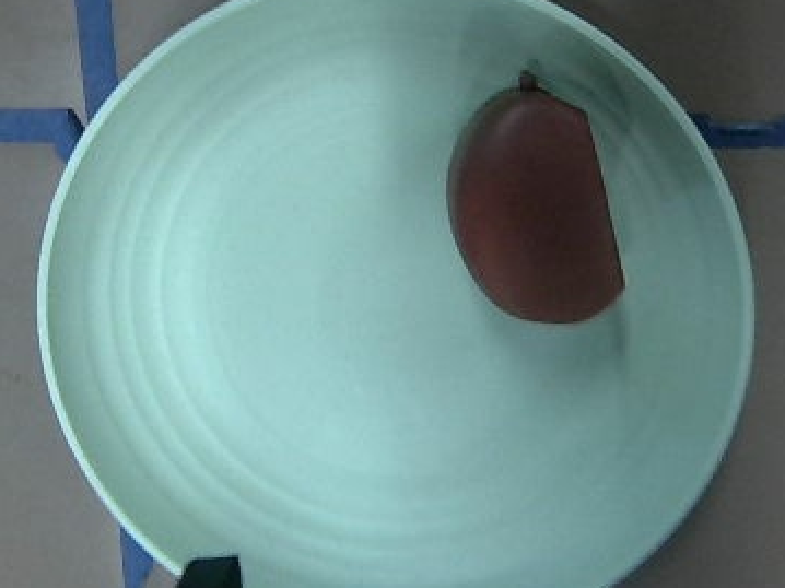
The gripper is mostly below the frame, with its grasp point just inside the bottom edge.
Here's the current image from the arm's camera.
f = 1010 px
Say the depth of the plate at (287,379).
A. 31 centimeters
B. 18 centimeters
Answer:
A.
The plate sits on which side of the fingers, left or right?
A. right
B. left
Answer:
B.
